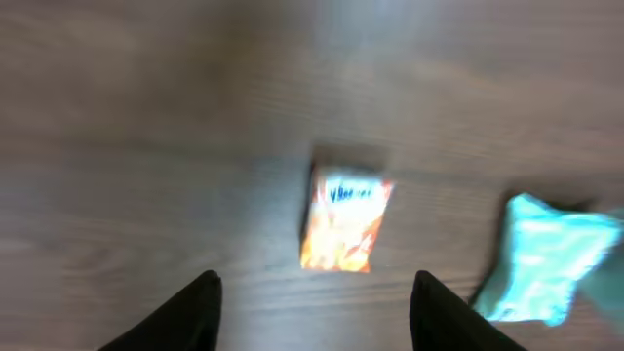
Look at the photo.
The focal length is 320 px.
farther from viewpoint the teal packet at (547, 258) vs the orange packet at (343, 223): teal packet
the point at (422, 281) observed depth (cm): 8.6
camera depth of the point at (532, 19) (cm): 19.9
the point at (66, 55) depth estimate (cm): 19.4
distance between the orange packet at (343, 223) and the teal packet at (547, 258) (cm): 17.8
